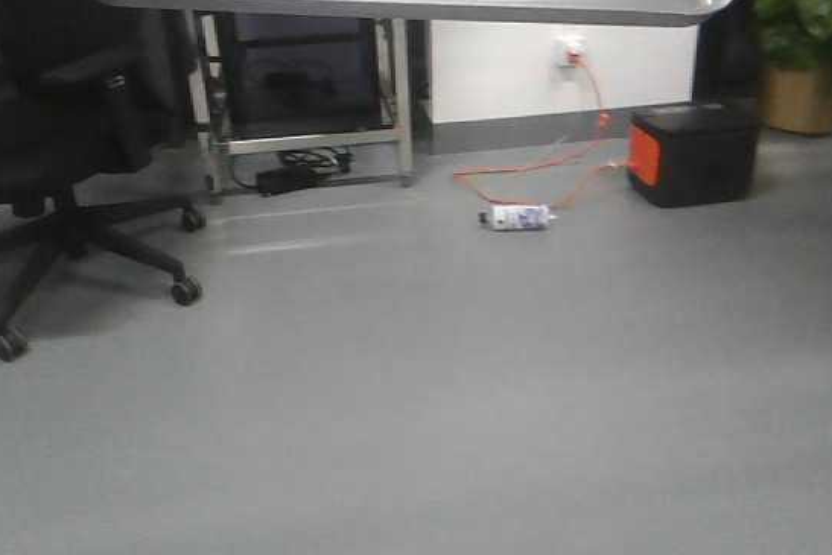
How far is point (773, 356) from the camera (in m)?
1.496
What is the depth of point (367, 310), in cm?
171.0
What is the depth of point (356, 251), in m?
1.928
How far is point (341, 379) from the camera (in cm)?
148.3
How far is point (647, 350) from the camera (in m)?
1.544
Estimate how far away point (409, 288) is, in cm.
180.3
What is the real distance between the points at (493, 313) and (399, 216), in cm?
50.1
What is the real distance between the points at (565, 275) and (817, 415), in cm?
62.3
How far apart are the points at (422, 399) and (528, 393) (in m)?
0.203
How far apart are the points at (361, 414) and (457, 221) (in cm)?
81.0
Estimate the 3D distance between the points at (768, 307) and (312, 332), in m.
0.991
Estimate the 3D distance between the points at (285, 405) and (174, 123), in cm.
72.2
